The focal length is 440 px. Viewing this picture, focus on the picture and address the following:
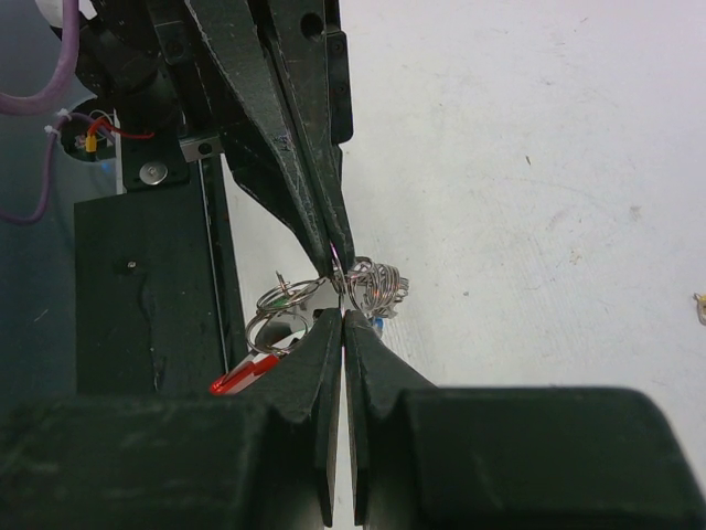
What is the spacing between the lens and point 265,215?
1.538 ft

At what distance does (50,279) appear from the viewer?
43.3 cm

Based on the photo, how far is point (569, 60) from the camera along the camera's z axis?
565 millimetres

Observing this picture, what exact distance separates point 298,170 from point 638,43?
0.65 meters

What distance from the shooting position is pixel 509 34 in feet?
1.90

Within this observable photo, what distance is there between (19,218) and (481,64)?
1.867 feet

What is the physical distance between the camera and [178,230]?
0.46 meters

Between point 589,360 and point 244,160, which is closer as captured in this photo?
point 244,160

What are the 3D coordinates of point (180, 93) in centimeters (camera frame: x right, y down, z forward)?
(-7.2, -7.2, 18.2)

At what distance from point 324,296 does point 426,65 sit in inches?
19.11

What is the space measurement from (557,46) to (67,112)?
621mm

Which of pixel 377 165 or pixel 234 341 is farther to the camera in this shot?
pixel 377 165

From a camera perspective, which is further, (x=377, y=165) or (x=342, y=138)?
(x=377, y=165)

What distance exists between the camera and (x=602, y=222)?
1.562ft

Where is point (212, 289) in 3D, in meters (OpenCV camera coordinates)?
(-0.139, 0.026, 0.435)

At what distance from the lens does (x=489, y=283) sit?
0.45m

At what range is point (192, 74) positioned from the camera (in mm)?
177

